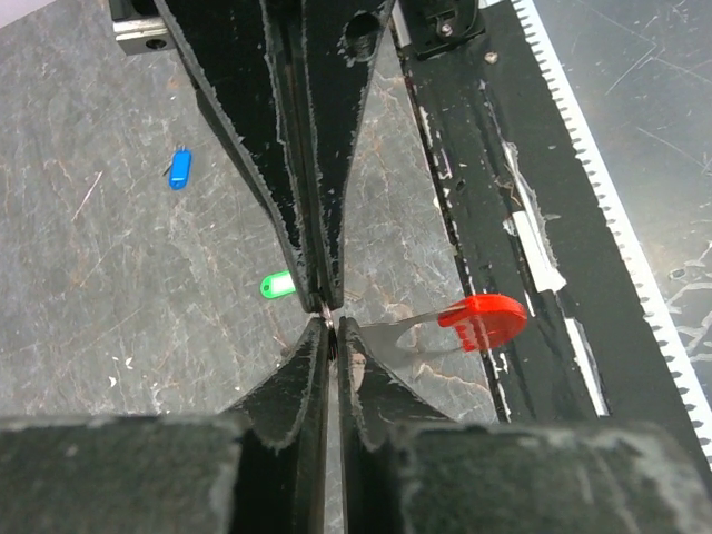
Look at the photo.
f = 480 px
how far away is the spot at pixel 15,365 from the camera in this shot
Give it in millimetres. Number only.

508

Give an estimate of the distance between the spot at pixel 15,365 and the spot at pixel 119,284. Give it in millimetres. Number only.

152

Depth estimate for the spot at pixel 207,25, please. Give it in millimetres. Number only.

85

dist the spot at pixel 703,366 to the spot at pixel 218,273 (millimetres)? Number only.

400

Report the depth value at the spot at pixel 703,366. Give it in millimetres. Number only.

331

